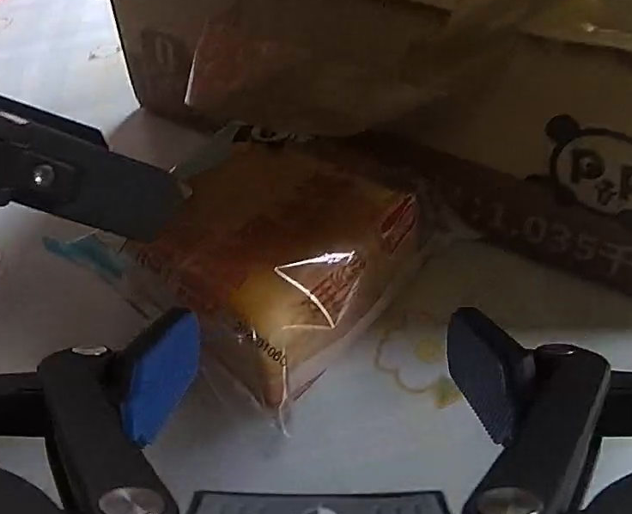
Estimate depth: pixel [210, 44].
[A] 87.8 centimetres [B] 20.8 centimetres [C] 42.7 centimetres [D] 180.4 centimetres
[B]
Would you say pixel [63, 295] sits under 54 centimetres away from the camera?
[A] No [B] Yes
[B]
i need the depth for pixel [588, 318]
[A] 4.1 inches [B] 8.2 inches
[B]
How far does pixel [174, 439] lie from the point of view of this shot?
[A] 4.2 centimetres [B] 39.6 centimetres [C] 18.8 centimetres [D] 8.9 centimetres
[C]
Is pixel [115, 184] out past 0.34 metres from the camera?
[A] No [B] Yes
[A]
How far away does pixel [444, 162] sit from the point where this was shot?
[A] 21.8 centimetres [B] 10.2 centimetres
[A]
